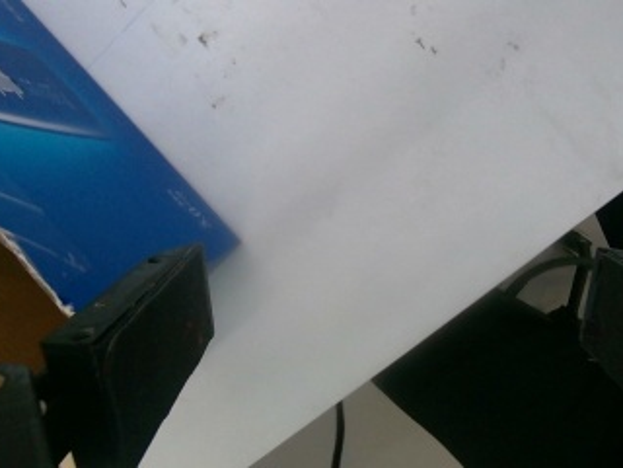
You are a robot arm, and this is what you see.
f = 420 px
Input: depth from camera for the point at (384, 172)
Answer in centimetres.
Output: I'd say 27.5 cm.
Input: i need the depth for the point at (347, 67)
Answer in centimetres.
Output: 26.4 cm or so.
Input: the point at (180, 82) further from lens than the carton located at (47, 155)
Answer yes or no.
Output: yes
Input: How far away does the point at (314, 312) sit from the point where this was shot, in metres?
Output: The point at (314, 312) sits about 0.298 m away.
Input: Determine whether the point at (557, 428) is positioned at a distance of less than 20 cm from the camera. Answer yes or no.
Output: no
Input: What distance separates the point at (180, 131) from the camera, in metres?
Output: Around 0.286 m.
